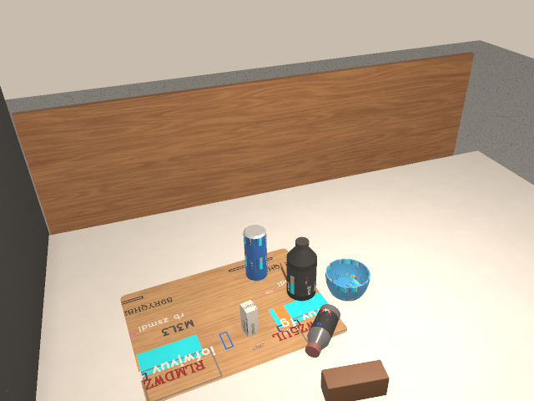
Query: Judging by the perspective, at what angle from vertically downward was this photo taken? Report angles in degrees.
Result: about 58 deg
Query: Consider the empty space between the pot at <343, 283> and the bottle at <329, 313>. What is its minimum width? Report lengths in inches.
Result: about 2 inches
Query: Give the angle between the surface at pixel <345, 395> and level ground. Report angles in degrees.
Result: about 90 deg
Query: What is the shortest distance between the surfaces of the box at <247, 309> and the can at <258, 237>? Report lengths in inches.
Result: about 5 inches
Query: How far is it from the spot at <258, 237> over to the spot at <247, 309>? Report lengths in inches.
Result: about 7 inches
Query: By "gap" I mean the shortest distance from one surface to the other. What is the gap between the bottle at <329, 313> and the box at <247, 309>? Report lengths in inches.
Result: about 4 inches
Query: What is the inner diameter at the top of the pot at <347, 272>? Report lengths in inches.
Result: about 4 inches
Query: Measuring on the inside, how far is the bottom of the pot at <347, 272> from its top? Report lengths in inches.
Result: about 2 inches
